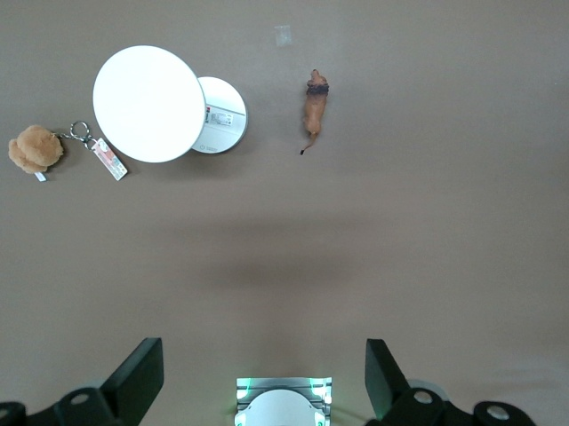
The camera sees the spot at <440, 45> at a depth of 55.8cm.
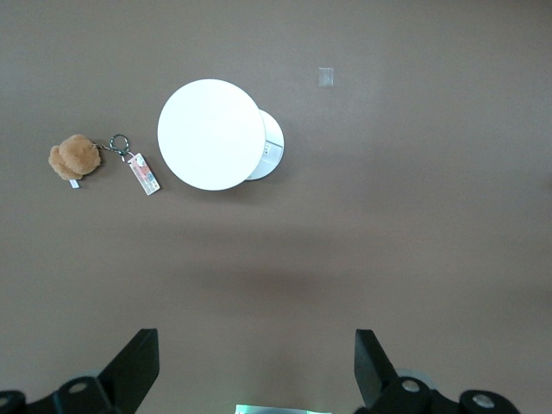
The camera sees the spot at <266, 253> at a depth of 61.4cm.
